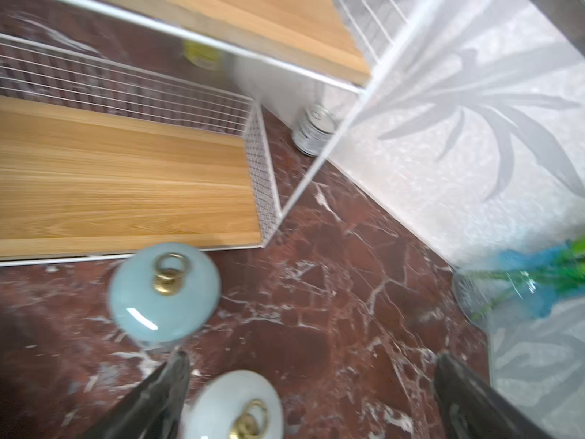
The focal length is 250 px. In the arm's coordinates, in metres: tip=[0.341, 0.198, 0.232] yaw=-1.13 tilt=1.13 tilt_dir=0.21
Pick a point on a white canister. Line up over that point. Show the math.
White canister: at (233, 402)
Where the gripper would land: (234, 385)
Offset right in the image ≈ 0.000 m
Offset up in the image ≈ -0.011 m
Image right, in the arm's axes = (cos(yaw), sin(yaw)) = (cos(-1.13), sin(-1.13)) = (0.427, -0.904)
Image up, in the arm's axes = (-sin(yaw), cos(yaw)) = (0.904, 0.427)
Move = offset right * image right + offset up * image up = 0.000 * (0.427, -0.904) + (-0.011) * (0.904, 0.427) = (-0.010, -0.005) m
Target = tip + move = (0.341, 0.198) + (-0.010, -0.005) = (0.331, 0.193) m
Distance to move = sqrt((-0.010)^2 + (-0.005)^2) = 0.011 m
Lined up to begin with (within 0.02 m)? 0.011 < 0.02, so yes
